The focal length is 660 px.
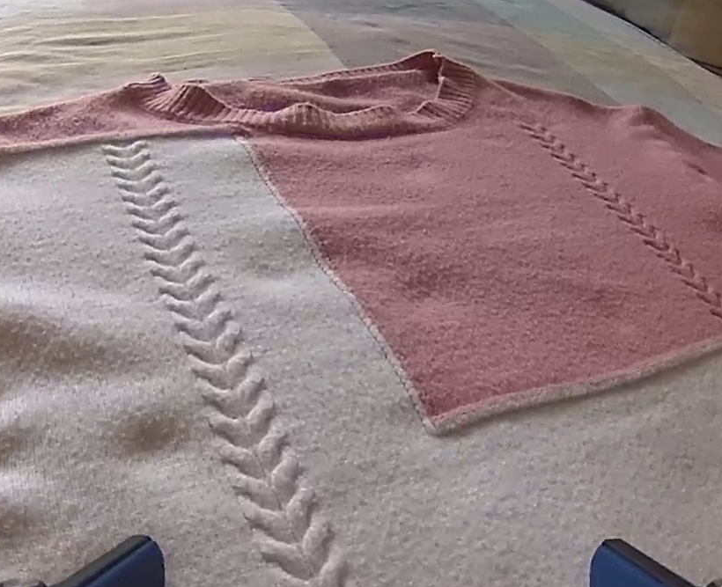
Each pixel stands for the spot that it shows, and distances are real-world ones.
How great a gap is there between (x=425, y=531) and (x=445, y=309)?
0.10 metres

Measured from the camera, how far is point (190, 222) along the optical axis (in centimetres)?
25.5

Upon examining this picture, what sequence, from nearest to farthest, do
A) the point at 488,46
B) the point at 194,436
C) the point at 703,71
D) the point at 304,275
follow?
the point at 194,436 → the point at 304,275 → the point at 488,46 → the point at 703,71

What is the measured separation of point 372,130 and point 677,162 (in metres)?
0.21

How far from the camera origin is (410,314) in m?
0.23

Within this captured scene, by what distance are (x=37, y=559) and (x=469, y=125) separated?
1.066 ft

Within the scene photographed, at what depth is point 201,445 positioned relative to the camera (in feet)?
0.57

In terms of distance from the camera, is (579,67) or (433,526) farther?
(579,67)

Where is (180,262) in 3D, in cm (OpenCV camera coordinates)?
(-6.6, -1.2, 23.5)

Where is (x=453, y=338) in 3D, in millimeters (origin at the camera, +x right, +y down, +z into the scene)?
(32, 15, 227)

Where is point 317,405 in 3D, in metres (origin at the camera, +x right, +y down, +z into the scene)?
(-0.013, 0.033, 0.191)

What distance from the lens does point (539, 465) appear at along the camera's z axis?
0.19 m

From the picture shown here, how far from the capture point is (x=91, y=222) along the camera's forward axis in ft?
0.80

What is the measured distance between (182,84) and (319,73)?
10.3 cm

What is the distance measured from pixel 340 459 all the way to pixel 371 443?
1.1 centimetres

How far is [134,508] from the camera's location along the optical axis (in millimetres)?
153

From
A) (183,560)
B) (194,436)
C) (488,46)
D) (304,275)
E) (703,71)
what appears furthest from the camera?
(703,71)

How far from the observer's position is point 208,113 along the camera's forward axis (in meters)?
0.34

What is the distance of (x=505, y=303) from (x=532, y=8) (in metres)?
0.63

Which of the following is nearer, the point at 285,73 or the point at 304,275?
the point at 304,275

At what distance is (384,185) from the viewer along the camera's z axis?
0.31m

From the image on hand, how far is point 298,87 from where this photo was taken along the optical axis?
0.38 m
